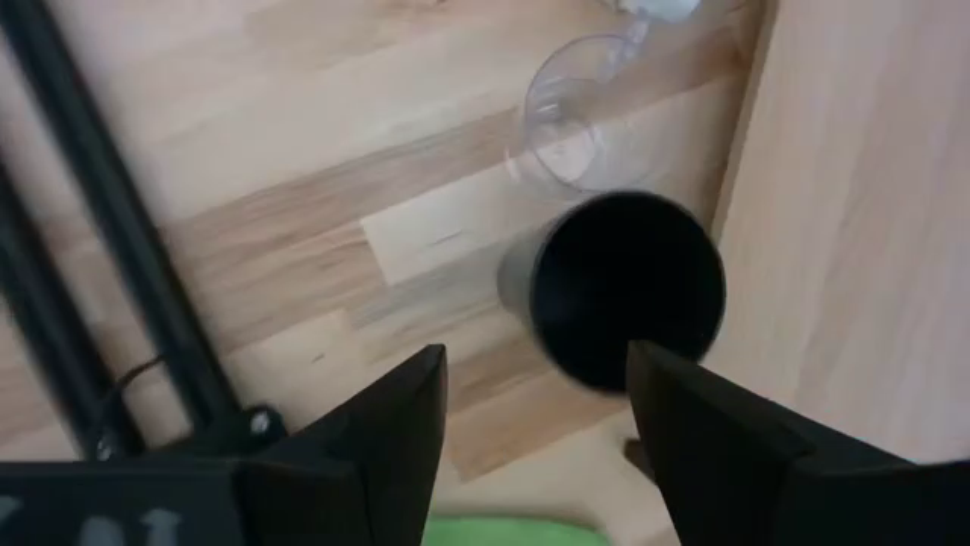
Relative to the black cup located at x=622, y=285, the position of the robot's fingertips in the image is lower.
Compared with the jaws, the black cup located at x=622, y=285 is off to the right.
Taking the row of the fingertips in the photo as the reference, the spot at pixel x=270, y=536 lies below it.
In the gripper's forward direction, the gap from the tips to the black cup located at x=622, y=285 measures 6 inches.
